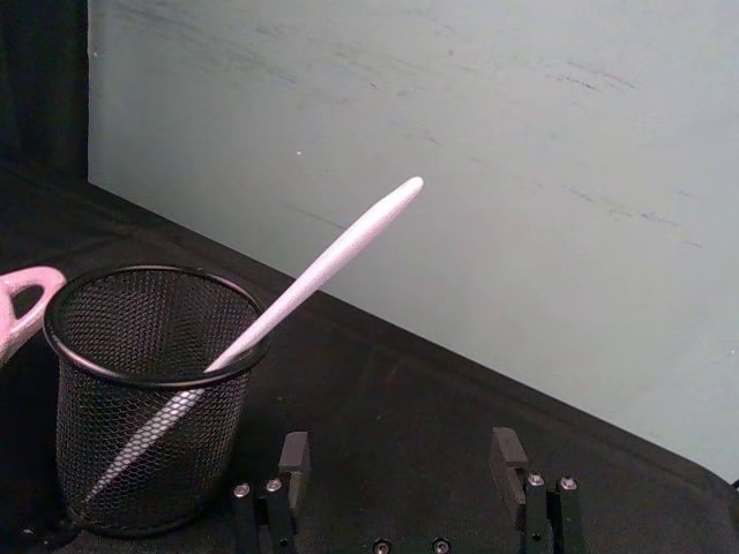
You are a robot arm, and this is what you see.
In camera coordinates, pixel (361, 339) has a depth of 0.408 m.
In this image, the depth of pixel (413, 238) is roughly 0.714 m.
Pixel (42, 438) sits 0.258 m from the camera.
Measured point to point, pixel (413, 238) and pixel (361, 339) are 0.337 m apart.
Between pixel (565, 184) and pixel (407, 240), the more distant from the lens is pixel (407, 240).
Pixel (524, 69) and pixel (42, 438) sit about 0.622 m from each other.
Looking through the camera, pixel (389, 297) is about 0.766 m away.
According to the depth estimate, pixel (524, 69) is 0.584 m from the camera.
